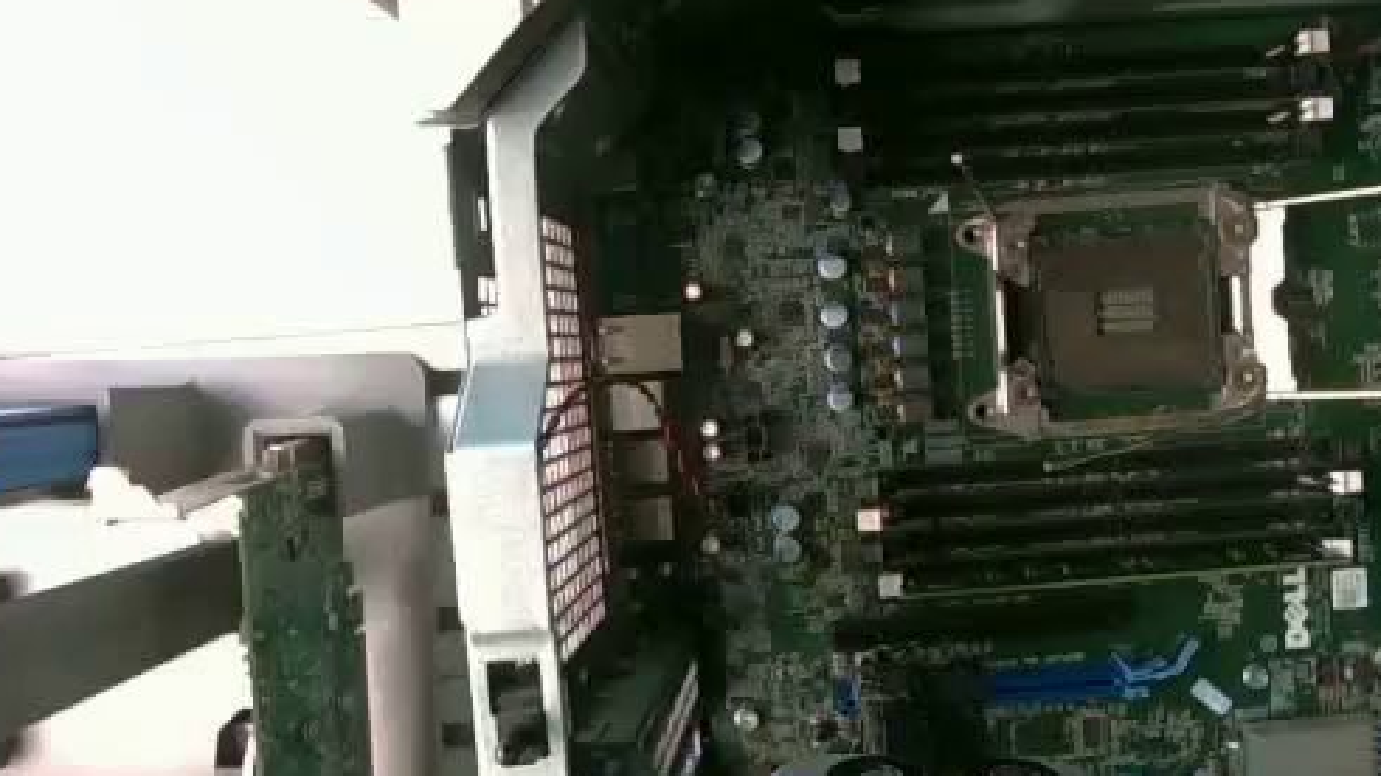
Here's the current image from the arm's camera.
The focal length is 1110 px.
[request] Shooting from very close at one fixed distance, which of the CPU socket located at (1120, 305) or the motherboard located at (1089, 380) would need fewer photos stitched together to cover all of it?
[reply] the CPU socket
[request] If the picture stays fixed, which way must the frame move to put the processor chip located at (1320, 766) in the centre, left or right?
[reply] right
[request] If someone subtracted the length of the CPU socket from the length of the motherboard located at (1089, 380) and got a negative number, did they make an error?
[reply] yes
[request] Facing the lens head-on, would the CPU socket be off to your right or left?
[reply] left
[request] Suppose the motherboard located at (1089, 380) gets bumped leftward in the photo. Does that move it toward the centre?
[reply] yes
